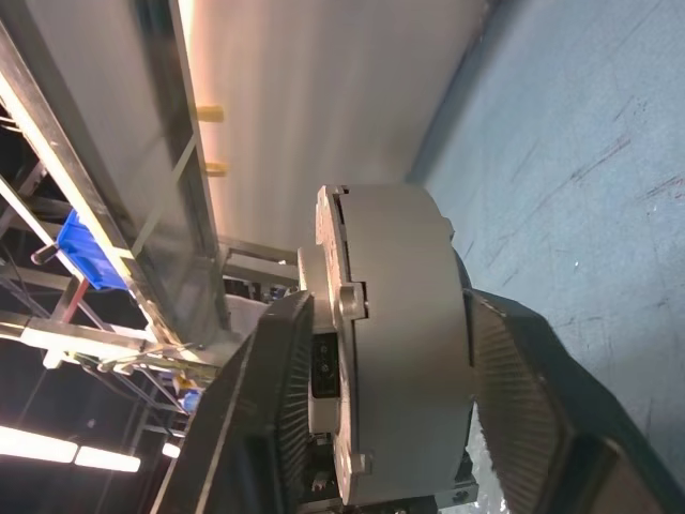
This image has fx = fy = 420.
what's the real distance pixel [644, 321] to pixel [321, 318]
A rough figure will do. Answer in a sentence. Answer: It's about 156 mm.
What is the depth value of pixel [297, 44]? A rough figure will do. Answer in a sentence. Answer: It's roughly 605 mm from the lens.
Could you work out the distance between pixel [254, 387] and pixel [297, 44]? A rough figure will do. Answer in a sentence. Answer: The distance is about 634 mm.
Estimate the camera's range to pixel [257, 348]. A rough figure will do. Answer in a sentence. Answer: The camera is 72 mm from pixel [257, 348].
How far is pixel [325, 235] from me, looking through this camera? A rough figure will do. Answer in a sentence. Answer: The depth is 106 mm.
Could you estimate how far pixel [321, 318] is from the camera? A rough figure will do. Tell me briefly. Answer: Roughly 97 mm from the viewpoint.
